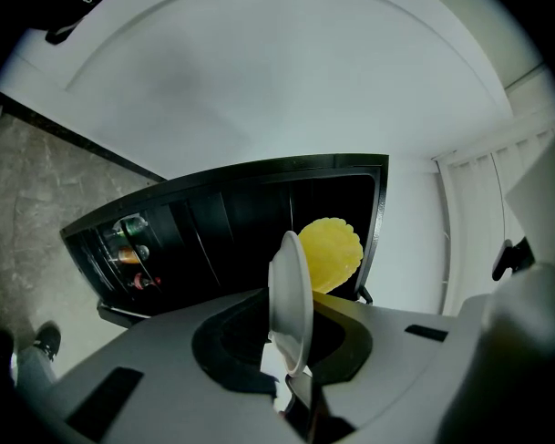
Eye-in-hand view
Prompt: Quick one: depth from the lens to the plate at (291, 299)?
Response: 8.0 cm

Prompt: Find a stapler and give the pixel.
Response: can't see any stapler

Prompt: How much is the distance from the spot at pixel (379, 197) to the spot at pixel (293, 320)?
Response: 25.0 cm

